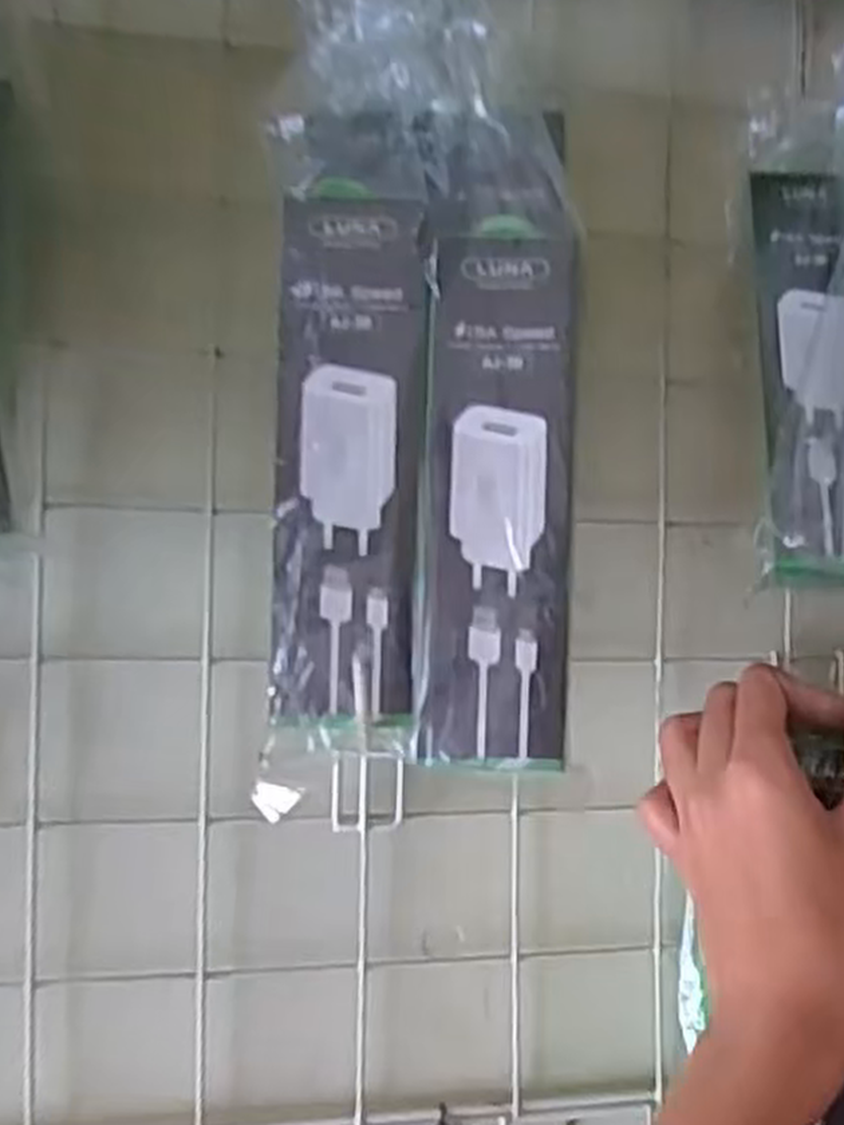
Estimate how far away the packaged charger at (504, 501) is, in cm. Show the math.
Edges: (508, 238), (490, 767)
Physical span ≈ 15.8 cm
Apparent span = √((508 - 490)² + (767 - 238)²) = 529 px
Focal length ≈ 1040 px
Depth = focal length × physical span / apparent span = 1040 × 15.8 / 529 = 31.1 cm
